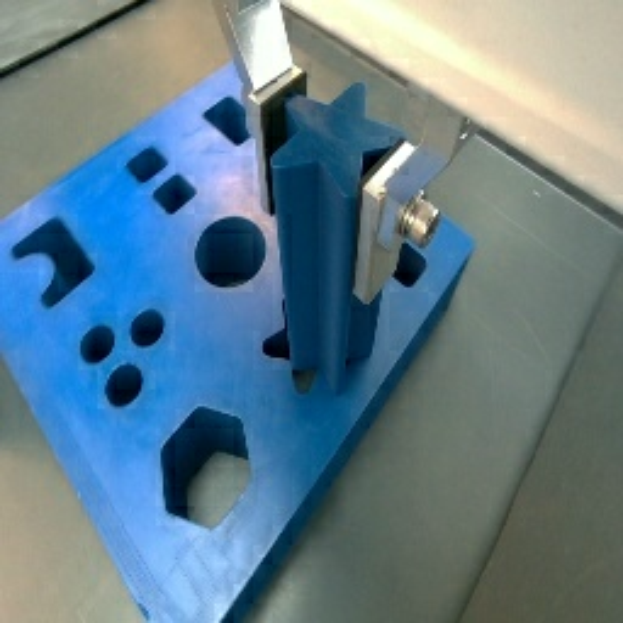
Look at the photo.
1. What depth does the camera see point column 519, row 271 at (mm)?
roughly 287 mm
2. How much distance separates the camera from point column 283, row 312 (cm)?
roughly 20.9 cm
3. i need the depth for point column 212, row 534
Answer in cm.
roughly 16.0 cm
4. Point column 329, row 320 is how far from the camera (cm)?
roughly 14.7 cm
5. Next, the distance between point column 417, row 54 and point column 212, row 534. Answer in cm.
roughly 15.1 cm
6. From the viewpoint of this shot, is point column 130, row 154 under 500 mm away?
yes
